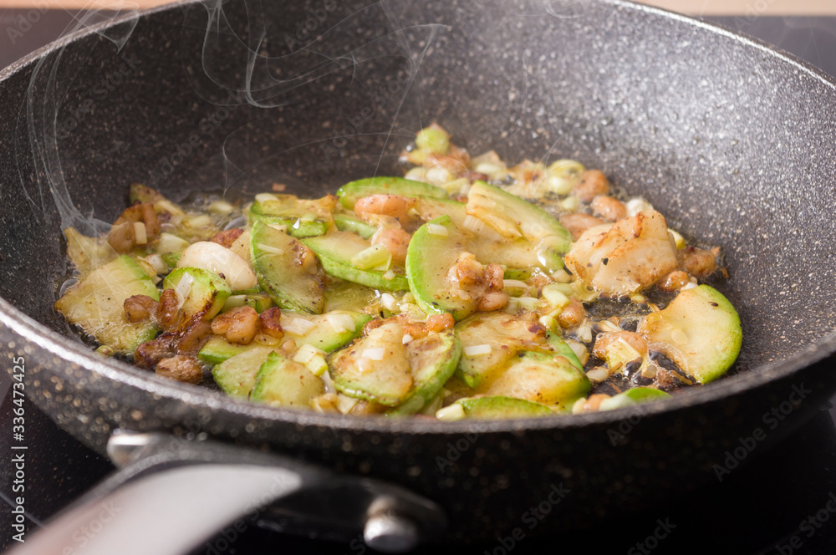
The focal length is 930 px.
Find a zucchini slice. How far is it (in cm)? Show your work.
Location: (299, 332)
Endpoints: (197, 353), (369, 318)
Span in pixels = √((369 - 197)² + (353 - 318)²) = 176 px
Actual span ≈ 5.2 cm
Distance from the camera = focal length · actual span / span in pixels = 930 · 5.2 / 176 = 27.5 cm
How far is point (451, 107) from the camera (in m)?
0.373
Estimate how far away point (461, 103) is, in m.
0.372
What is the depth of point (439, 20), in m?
0.364
